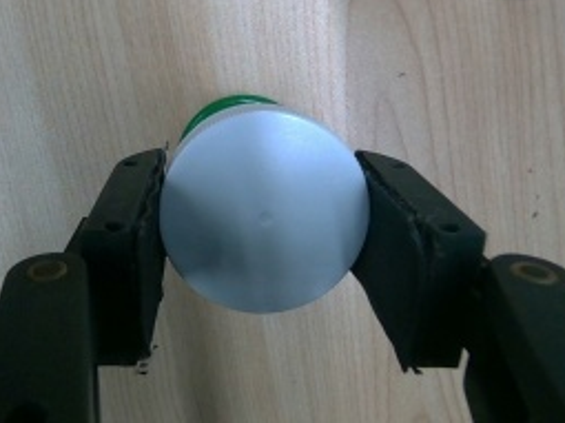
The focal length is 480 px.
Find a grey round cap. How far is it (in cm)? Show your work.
Position in the image: (262, 222)
Edge pixels: (167, 172), (359, 249)
Apparent size = √((359 − 167)² + (249 − 172)²) = 207 px
Physical size ≈ 3.7 cm
Depth = focal length × physical size ÷ apparent size = 480 × 3.7 ÷ 207 = 8.6 cm
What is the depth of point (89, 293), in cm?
6.5
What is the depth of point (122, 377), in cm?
15.8
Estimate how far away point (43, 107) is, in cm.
14.3
